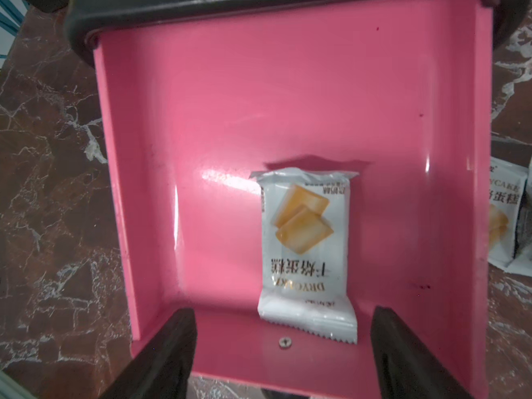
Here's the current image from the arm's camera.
What's the remaining forward stroke to the white packet seen at (305,251)?
A. 0.015 m
B. 0.043 m
C. 0.009 m
D. 0.025 m
=> B
what correction lines the end effector up with the pink drawer seen at (237,96)? horizontal and vertical
A. left by 0.026 m, then up by 0.052 m
B. right by 0.026 m, then up by 0.052 m
C. left by 0.026 m, then down by 0.052 m
D. right by 0.026 m, then down by 0.052 m
=> A
Is the white packet seen at (305,251) on the left or right of the gripper as seen in the photo?
A. right
B. left
=> A
